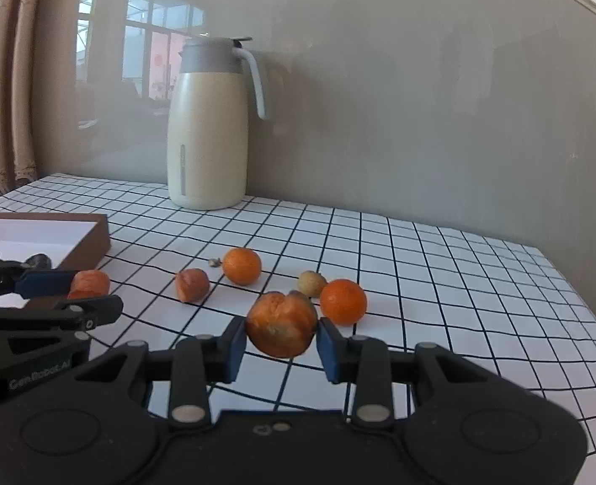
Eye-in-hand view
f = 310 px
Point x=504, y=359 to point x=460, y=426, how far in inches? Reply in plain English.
Approximately 10.5 inches.
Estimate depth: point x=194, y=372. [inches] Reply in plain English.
Point x=194, y=372 sits about 2.8 inches away.
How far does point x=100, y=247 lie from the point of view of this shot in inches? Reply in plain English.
Around 12.6 inches.
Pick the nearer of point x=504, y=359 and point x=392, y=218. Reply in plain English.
Going with point x=504, y=359.
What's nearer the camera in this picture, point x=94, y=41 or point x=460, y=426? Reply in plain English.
That would be point x=460, y=426.
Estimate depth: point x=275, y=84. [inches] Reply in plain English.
It's 19.3 inches away.
